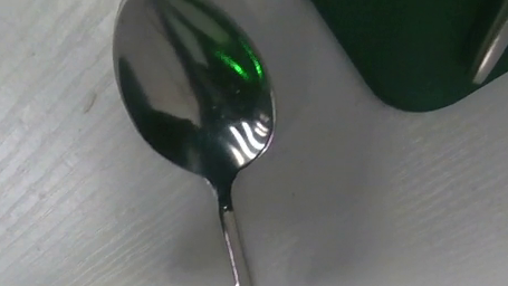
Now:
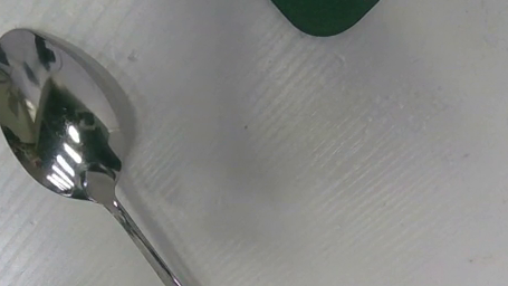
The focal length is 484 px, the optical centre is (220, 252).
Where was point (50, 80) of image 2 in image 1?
moved
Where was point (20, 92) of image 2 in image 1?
moved
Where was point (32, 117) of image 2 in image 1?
moved
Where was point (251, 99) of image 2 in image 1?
[307, 170]
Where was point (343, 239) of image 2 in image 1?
out of view
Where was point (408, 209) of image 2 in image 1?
out of view
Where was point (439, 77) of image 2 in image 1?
out of view
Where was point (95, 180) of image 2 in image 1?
moved
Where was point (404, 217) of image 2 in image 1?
out of view
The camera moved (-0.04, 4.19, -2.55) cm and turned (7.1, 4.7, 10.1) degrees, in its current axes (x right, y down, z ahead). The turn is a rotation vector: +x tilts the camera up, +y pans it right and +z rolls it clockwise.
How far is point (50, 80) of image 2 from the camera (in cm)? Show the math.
Match in image 1: it moved, so can't triangulate
Depth by eye ≈ 14.9 cm
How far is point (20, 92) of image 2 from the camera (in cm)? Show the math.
Match in image 1: it moved, so can't triangulate
Depth by eye ≈ 15.1 cm
